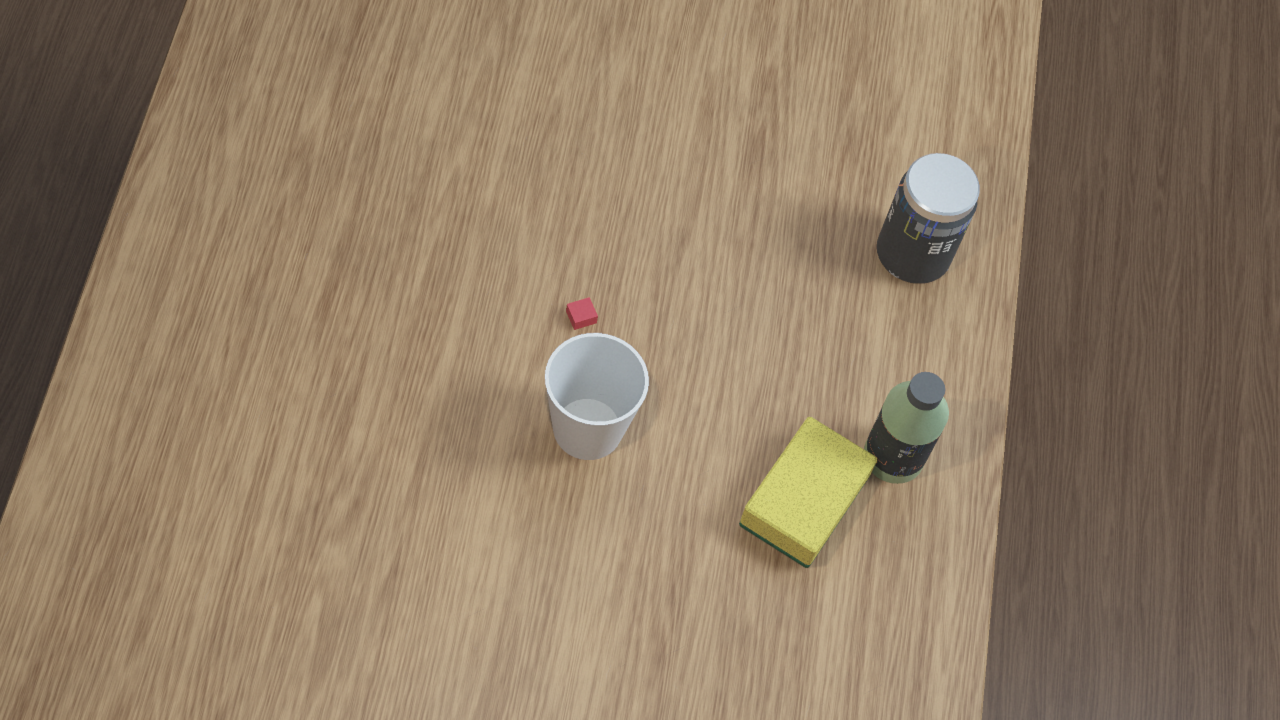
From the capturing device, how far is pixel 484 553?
169.1 cm

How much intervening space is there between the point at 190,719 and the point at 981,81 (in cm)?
98.2

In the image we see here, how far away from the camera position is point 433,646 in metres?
1.65

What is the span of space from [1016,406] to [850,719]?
1306mm

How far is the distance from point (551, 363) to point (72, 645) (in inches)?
17.80

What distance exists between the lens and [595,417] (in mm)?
1759

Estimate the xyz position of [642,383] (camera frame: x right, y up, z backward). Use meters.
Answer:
(0.002, -0.020, -1.686)

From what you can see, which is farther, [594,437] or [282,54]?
[282,54]

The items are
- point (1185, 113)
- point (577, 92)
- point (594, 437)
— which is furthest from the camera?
point (1185, 113)

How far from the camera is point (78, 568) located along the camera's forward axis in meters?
1.65

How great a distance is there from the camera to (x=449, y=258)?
182.6cm

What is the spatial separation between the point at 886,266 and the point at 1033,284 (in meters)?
1.19

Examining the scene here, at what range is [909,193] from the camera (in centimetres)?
176.9

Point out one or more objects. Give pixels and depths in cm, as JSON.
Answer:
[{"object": "bottle", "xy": [908, 428], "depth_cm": 168.1}, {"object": "sponge", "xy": [807, 492], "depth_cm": 170.8}]

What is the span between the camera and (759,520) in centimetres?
169.6

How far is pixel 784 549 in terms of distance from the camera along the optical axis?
1.71 metres

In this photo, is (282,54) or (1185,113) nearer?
(282,54)

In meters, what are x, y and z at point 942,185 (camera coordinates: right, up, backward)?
(0.269, 0.155, -1.774)
